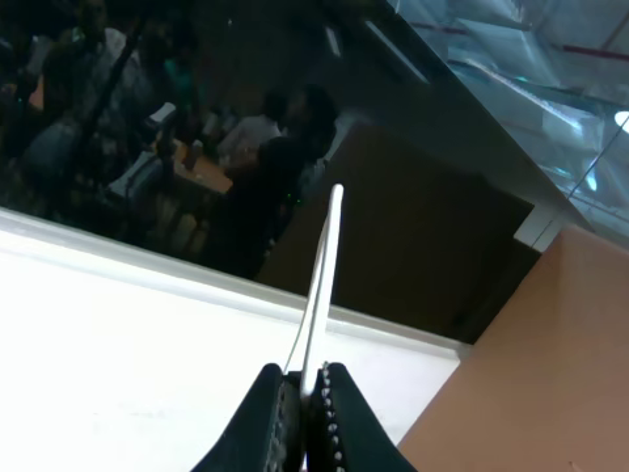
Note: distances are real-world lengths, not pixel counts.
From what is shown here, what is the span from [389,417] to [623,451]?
17.82 inches

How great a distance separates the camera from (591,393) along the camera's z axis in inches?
33.41

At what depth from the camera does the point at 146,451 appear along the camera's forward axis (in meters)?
0.66

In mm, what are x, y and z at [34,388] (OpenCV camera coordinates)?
(-346, 189, 513)

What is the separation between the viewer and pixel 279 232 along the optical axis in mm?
658

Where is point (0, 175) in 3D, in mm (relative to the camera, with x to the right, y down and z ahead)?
(-335, -65, 441)

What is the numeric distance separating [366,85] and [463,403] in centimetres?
79.5

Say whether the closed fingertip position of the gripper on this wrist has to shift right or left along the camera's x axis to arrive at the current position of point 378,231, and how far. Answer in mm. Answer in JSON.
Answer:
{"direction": "right", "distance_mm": 116}

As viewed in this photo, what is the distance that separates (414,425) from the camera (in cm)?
109.3

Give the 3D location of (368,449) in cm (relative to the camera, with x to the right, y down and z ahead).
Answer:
(0.8, 3.0, 6.1)

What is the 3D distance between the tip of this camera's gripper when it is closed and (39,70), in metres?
0.47

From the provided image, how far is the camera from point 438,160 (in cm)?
75.5

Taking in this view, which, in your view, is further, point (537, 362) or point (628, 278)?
point (537, 362)

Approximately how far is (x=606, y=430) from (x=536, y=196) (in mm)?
484

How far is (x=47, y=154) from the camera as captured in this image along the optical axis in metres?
0.46

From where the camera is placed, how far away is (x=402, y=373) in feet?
3.10

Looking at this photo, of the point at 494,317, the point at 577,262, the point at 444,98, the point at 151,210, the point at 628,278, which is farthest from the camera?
the point at 494,317

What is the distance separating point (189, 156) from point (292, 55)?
0.18m

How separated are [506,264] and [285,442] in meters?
1.06

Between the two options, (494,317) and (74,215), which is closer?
(74,215)

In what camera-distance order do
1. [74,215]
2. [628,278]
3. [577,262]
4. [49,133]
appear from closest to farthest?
[49,133]
[74,215]
[628,278]
[577,262]

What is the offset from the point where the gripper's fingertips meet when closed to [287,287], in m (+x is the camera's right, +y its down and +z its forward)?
(-0.043, 0.053, 0.623)

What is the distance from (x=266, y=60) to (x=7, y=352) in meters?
0.46

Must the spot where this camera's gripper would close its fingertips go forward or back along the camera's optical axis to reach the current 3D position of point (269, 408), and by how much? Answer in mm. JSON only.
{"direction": "back", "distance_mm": 23}

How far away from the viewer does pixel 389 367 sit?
2.977ft

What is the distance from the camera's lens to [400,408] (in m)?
1.02

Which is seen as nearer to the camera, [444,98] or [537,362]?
[444,98]
